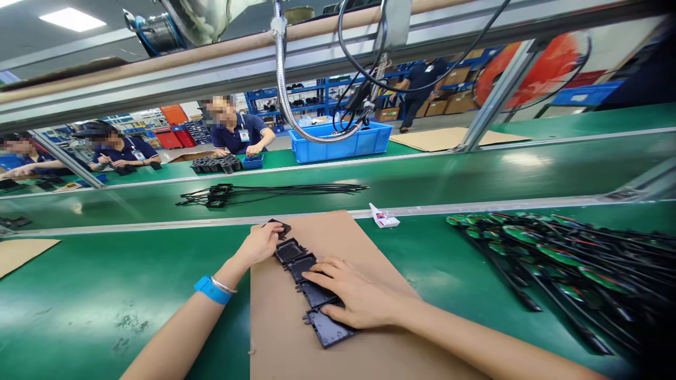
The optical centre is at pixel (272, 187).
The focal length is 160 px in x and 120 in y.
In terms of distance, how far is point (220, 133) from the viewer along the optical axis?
4.287 ft

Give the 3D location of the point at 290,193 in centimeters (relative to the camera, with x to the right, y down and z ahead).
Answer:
(7.2, 3.4, 65.7)

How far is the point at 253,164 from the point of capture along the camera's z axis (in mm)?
938

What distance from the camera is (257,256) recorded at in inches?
12.41

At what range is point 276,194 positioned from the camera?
662mm

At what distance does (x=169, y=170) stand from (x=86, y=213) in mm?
801

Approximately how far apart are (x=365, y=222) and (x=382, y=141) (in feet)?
2.143

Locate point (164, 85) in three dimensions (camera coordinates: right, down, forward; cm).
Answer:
(-19.5, -24.1, 29.4)

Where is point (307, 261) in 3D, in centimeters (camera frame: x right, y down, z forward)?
(7.8, 22.0, 36.7)

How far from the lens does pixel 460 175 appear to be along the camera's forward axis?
2.819 ft

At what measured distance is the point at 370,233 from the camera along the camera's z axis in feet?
1.347

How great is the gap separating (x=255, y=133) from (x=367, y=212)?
1064 millimetres

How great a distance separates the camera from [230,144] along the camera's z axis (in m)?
1.347

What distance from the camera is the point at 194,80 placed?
11.26 inches

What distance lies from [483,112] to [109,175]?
2204 millimetres

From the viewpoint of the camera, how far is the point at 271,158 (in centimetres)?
113.9
